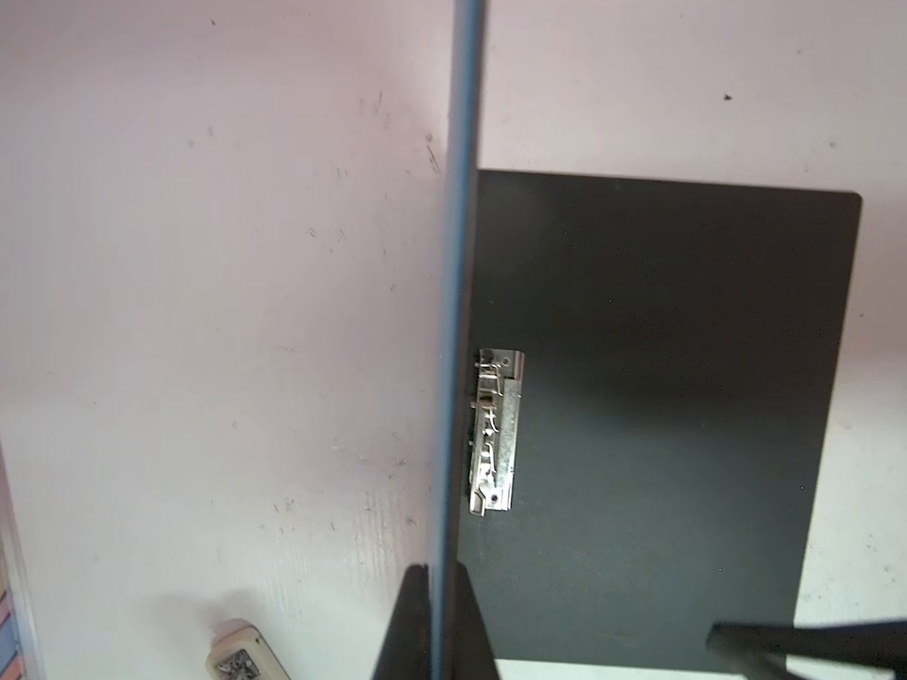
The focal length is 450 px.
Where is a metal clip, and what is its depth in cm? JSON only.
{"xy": [499, 363], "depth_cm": 29.0}
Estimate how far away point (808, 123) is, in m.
0.273
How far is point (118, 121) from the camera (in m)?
0.282
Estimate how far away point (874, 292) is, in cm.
28.3
